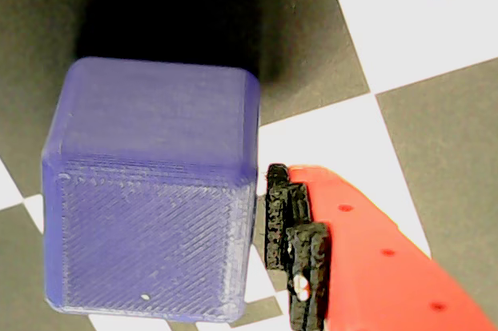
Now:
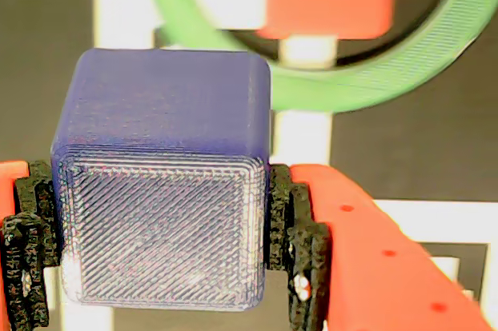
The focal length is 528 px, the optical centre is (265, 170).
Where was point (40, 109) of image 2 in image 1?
out of view
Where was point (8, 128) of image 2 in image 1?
out of view
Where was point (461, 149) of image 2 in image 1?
out of view
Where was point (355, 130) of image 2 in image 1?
out of view
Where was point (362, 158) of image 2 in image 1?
out of view
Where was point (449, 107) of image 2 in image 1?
out of view
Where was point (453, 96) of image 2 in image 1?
out of view
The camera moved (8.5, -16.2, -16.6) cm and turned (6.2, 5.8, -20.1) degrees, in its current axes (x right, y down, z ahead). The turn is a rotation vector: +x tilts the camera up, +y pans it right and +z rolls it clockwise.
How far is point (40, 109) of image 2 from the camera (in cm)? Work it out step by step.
Match in image 1: out of view, so can't triangulate
Estimated depth ≈ 18.5 cm
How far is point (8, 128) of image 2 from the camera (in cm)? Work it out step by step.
Match in image 1: out of view, so can't triangulate
Estimated depth ≈ 18.7 cm
